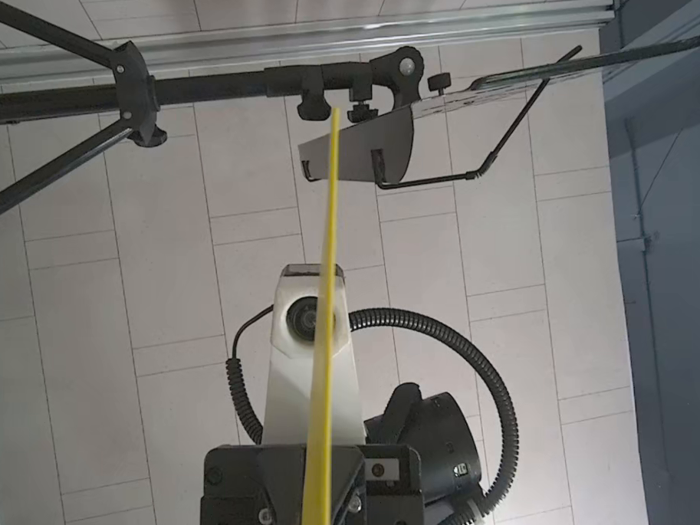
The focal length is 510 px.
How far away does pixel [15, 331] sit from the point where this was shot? 66 cm
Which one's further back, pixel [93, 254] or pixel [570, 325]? Pixel [570, 325]
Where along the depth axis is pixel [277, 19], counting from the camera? 71 cm
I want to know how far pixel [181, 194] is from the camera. 72 cm
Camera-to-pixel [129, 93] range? 40 cm
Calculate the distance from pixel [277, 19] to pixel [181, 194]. 26 cm
